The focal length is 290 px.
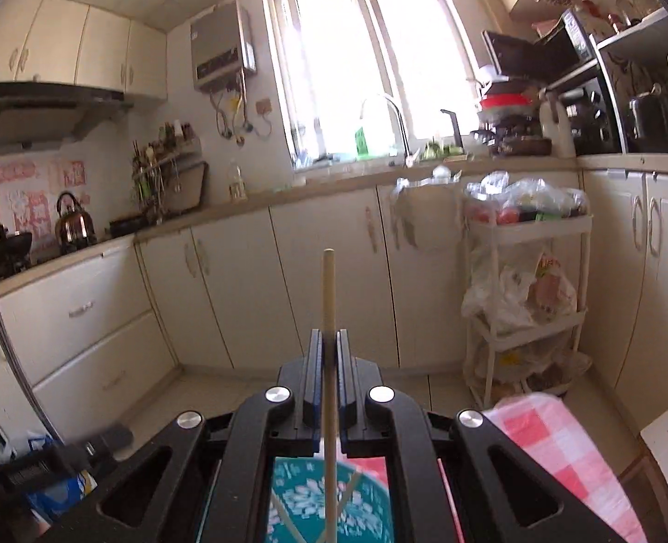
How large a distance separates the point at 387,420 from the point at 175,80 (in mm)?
2116

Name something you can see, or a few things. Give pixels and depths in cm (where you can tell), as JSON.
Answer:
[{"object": "wooden chopstick", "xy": [329, 293]}, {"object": "holder", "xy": [362, 527]}, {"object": "white trolley", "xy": [537, 332], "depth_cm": 61.5}]

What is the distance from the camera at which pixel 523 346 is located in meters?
0.719

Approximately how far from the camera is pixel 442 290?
897mm

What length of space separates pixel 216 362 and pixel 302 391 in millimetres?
1334

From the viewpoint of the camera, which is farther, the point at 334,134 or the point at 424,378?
the point at 334,134

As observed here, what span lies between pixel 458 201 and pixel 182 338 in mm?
1305

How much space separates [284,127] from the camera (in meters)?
1.366

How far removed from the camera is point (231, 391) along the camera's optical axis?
1.141m

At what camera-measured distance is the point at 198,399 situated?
110.4 centimetres

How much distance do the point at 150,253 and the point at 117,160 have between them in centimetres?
93.9

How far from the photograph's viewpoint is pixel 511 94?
82.8 centimetres

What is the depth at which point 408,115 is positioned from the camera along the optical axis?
1303mm

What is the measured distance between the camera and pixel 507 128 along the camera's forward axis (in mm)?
883

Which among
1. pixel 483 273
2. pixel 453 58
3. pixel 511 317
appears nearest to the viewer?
pixel 511 317

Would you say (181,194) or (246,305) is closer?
(246,305)

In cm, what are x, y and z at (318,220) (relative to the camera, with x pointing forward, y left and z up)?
(92.3, 5.0, 16.7)

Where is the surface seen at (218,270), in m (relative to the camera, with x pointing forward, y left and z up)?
(1.061, 0.453, 0.002)
